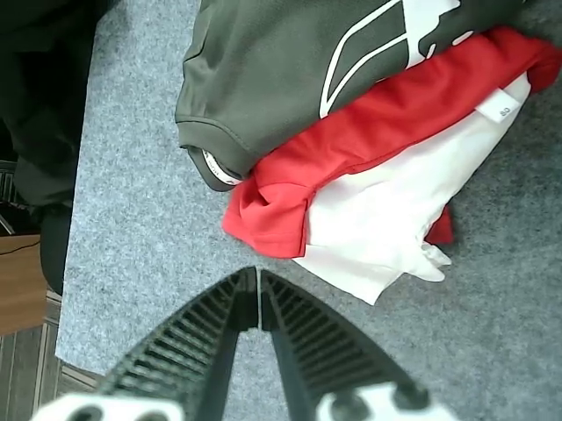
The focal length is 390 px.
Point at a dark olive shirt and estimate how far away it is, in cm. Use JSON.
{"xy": [282, 70], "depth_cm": 22.9}
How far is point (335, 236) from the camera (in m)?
0.246
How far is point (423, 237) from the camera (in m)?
0.233
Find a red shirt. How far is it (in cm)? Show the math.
Position in the image: (351, 148)
Edge pixels: (237, 238), (528, 37)
Size in pixels = √((528 - 237)² + (238 - 37)²) = 354 px
Physical size ≈ 22.2 cm
Depth = focal length · physical size / size in pixels = 390 · 22.2 / 354 = 24.5 cm
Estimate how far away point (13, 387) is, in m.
1.434
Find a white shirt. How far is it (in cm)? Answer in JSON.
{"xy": [396, 229], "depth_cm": 23.4}
